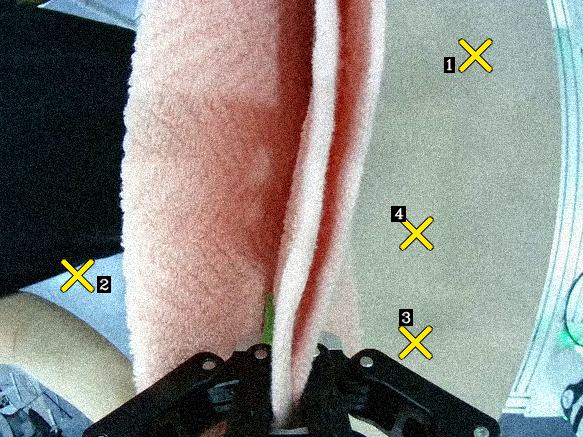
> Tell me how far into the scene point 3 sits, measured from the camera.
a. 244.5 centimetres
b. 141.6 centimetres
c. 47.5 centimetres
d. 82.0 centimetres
c. 47.5 centimetres
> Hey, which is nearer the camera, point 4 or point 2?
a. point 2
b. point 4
b. point 4
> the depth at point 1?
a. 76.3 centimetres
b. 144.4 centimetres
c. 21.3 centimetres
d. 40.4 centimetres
d. 40.4 centimetres
